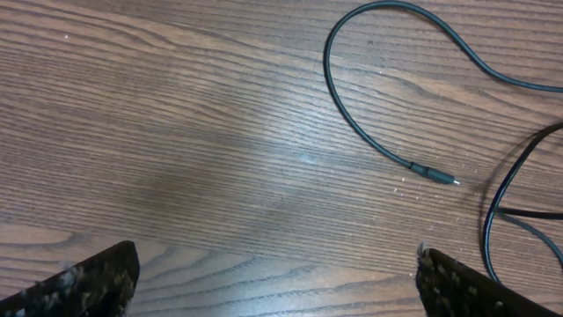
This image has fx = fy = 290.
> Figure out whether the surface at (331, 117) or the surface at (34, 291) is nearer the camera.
It's the surface at (34, 291).
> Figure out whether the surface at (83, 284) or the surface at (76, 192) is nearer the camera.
It's the surface at (83, 284).
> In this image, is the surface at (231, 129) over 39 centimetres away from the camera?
No
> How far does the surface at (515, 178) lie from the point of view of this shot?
24.2 centimetres or so.
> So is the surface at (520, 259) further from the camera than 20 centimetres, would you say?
Yes
